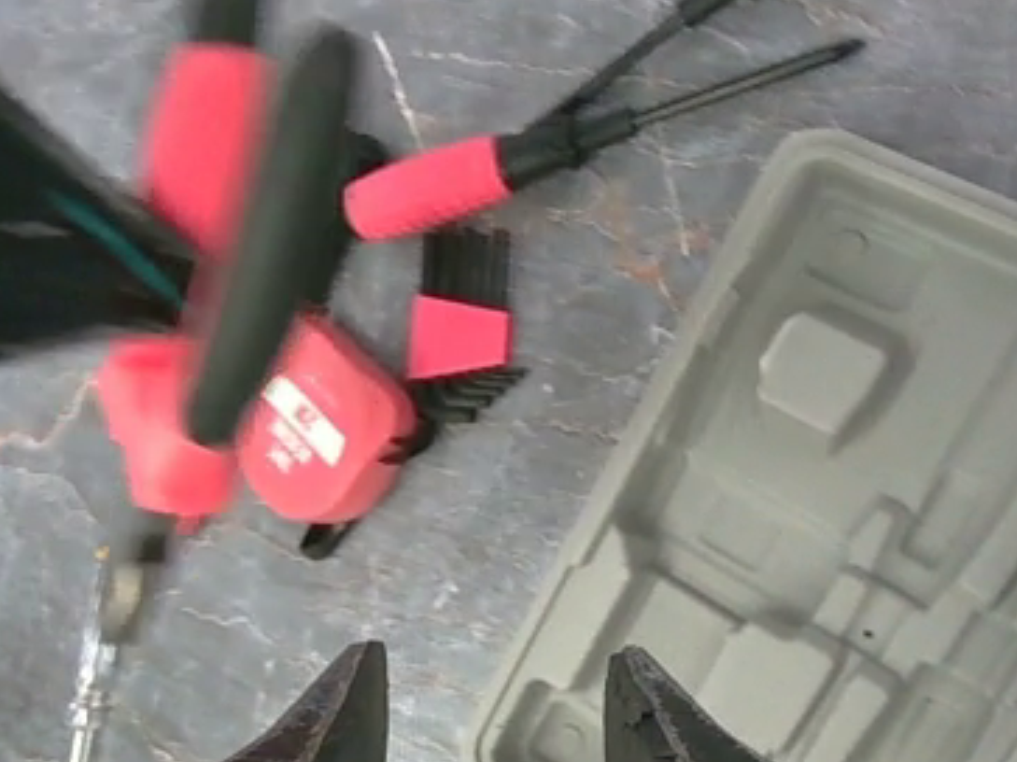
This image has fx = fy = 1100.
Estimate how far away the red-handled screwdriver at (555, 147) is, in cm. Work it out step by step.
Real size ≈ 15.9 cm
Opposite edges: (349, 216), (862, 45)
Apparent size = √((862 - 349)² + (216 - 45)²) = 541 px
Depth = focal length × real size / apparent size = 1100 × 15.9 / 541 = 32.3 cm
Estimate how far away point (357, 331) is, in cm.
37.6
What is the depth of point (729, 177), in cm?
31.4
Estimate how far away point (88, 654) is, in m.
0.434
